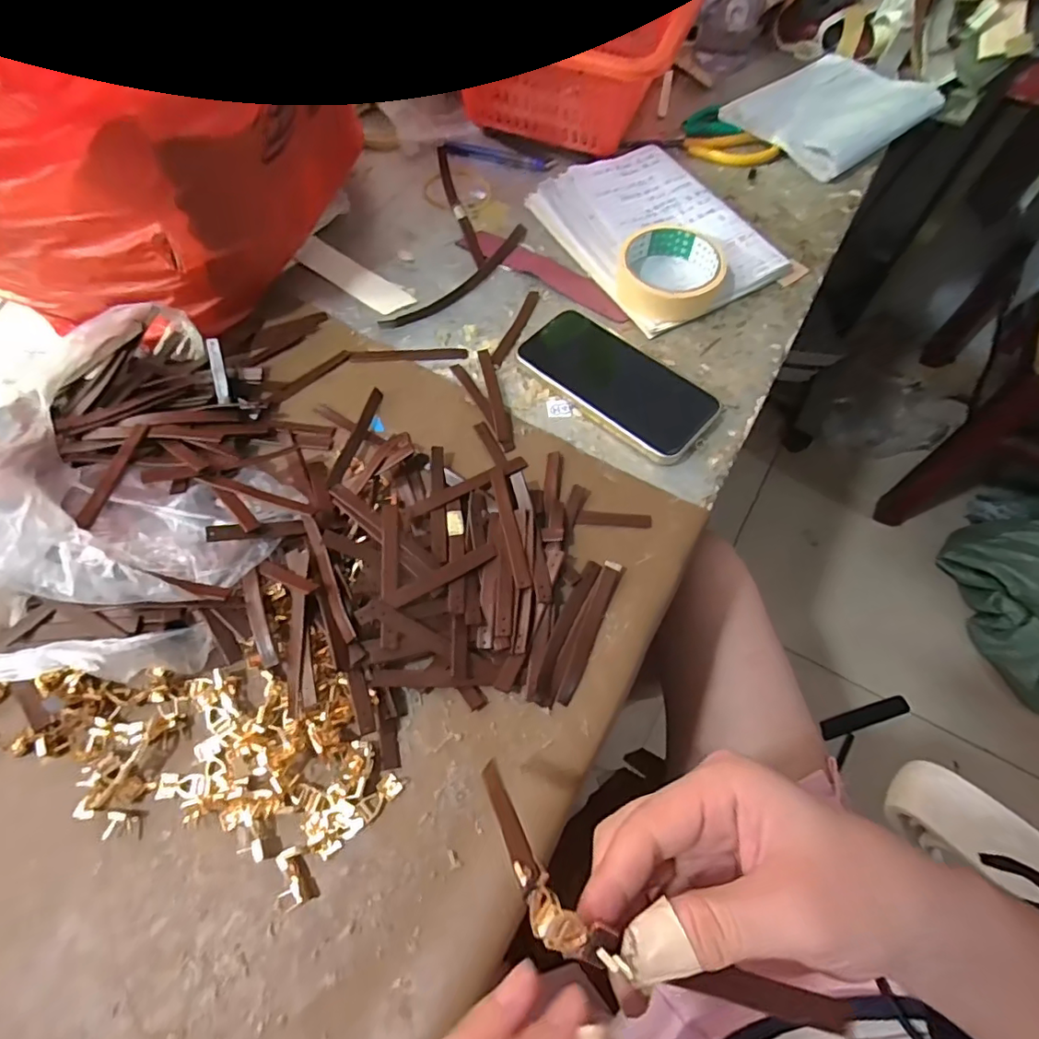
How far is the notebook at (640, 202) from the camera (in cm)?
53.2
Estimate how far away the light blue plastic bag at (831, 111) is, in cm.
62.8
